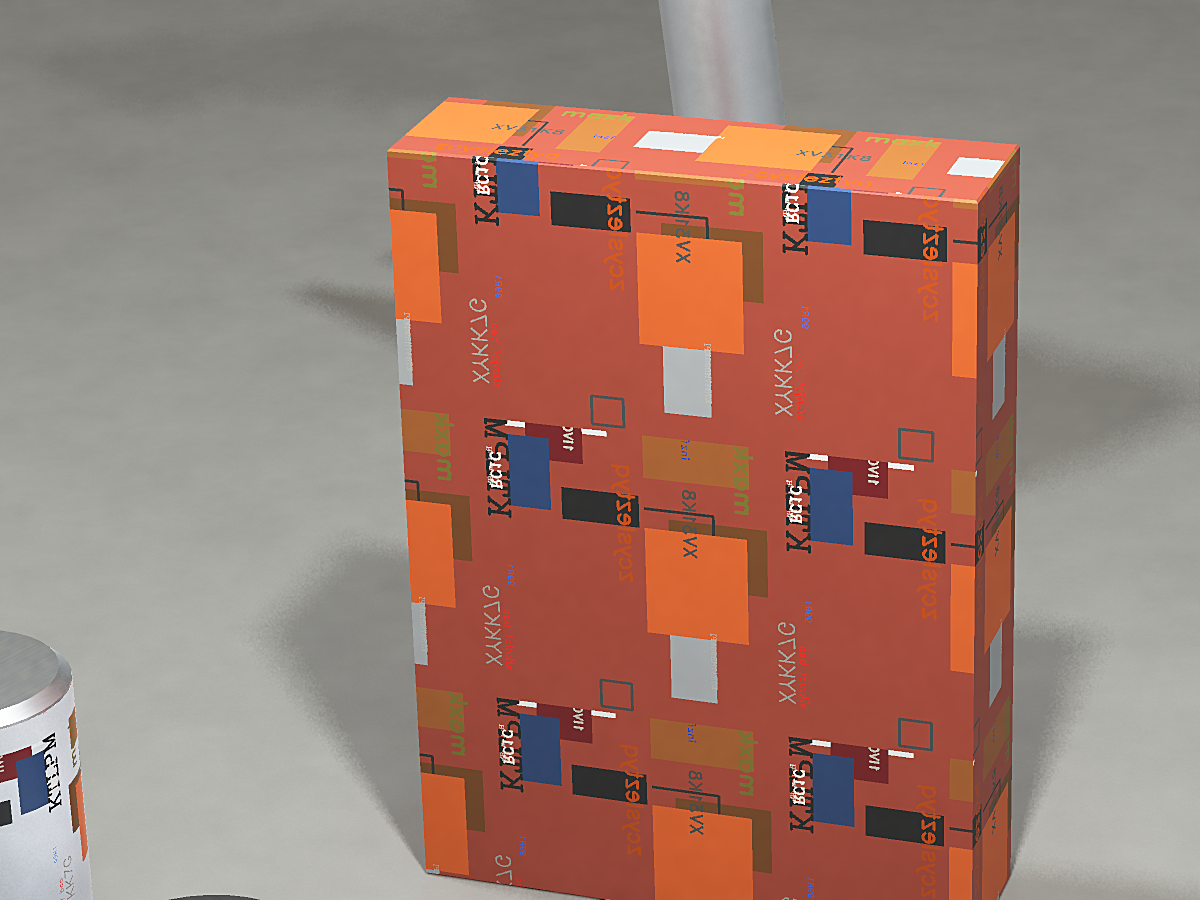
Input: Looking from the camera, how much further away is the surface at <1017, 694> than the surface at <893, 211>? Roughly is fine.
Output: ~1ft.
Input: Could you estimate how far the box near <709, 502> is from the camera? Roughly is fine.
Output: ~4ft.
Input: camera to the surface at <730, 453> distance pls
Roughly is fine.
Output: ~4ft.
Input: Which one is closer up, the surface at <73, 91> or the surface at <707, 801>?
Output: The surface at <707, 801>.
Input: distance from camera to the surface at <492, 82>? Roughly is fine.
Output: ~7ft.
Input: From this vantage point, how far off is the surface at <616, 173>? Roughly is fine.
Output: ~4ft.
